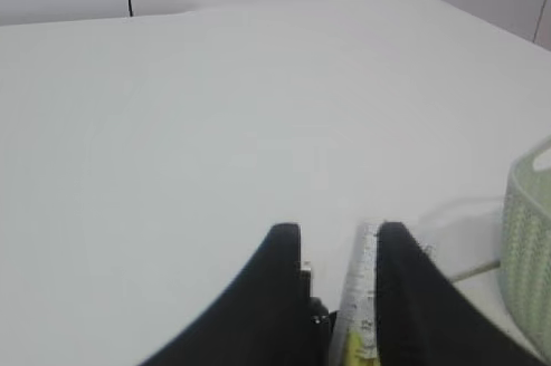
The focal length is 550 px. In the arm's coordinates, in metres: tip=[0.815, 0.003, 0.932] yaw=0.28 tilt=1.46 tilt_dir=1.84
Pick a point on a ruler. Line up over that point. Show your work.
Ruler: pixel (363, 298)
Going straight down, the gripper lands: below the picture
Error right in the picture: about 0.015 m
Error up in the picture: about 0.047 m
Picture right, in the arm's axes = (cos(yaw), sin(yaw)) = (cos(0.28), sin(0.28)) = (0.961, 0.276)
Picture up, in the arm's axes = (-sin(yaw), cos(yaw)) = (-0.276, 0.961)
Move = error right * picture right + error up * picture up = 0.015 * (0.961, 0.276) + 0.047 * (-0.276, 0.961) = (0.001, 0.049) m
New position = tip + move = (0.815, 0.003) + (0.001, 0.049) = (0.816, 0.052) m
Length of the move = sqrt(0.001^2 + 0.049^2) = 0.049 m
Lined up before the move (within 0.02 m)? 0.049 >= 0.02, so no
